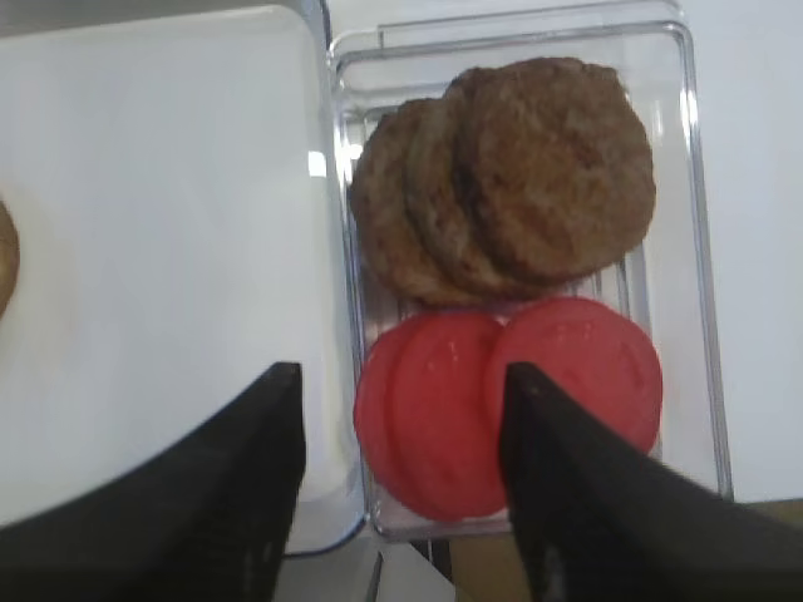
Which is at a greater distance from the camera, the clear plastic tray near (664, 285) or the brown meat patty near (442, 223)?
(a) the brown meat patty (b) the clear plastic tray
b
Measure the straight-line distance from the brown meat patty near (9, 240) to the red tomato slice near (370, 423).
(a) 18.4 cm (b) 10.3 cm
a
